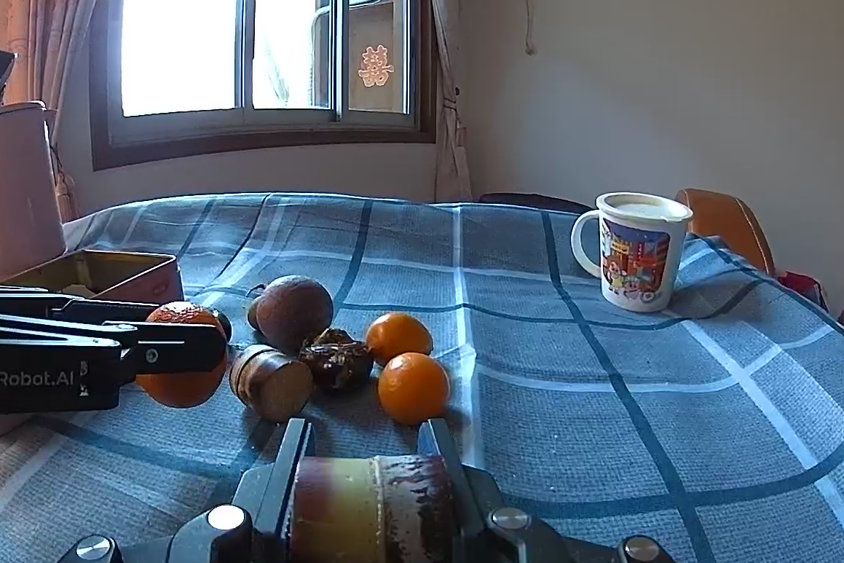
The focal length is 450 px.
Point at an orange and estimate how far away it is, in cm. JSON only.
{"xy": [412, 384], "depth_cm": 21.4}
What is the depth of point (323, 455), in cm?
20.0
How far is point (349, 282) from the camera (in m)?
0.418
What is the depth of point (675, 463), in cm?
17.7
